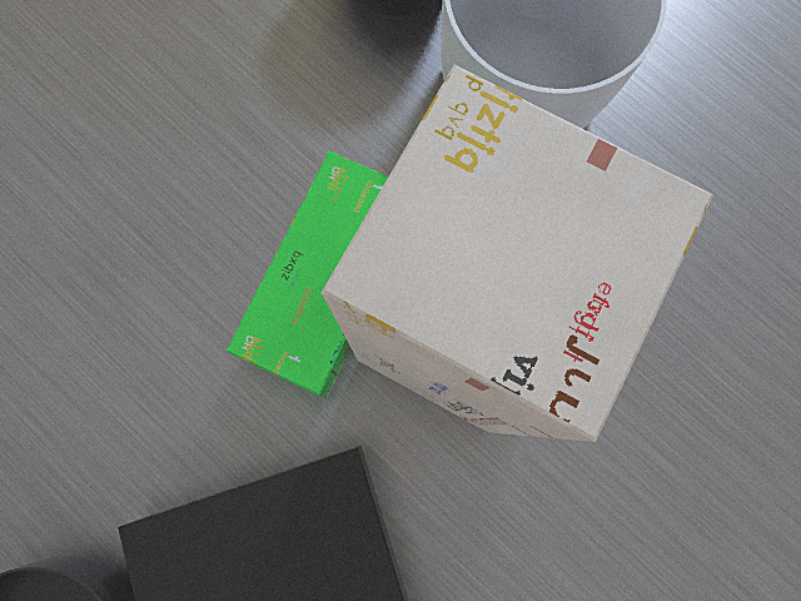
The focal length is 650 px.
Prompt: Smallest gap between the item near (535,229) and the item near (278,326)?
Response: 0.6 centimetres.

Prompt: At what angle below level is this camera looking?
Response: 79 degrees.

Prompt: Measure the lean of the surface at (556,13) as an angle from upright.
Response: 9 degrees.

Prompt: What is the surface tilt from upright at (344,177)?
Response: 90 degrees.

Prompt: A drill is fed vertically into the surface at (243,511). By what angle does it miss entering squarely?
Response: 0 degrees.

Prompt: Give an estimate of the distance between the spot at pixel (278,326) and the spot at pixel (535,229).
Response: 15.2 centimetres.

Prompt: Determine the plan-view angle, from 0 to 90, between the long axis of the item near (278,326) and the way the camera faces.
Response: 21 degrees.

